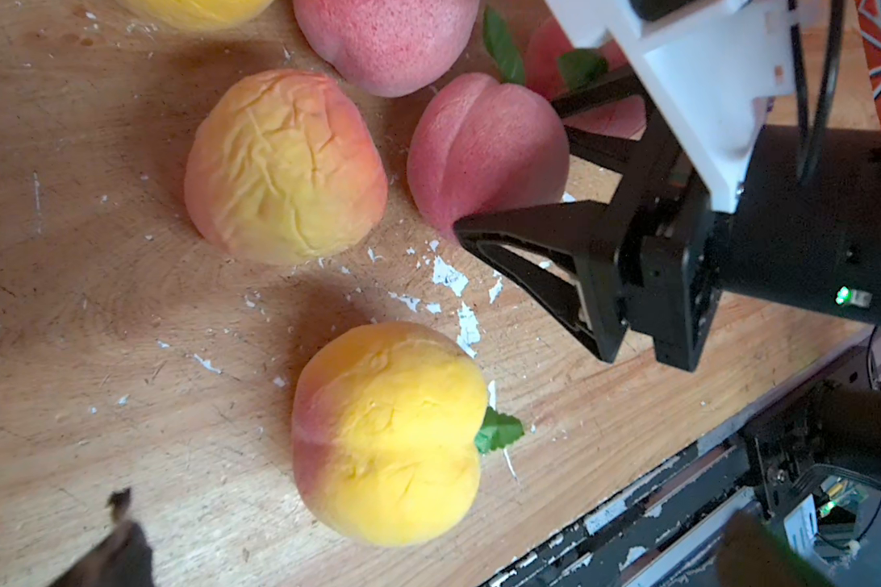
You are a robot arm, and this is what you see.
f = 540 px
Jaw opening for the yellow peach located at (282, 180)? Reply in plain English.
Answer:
6.9 centimetres or so.
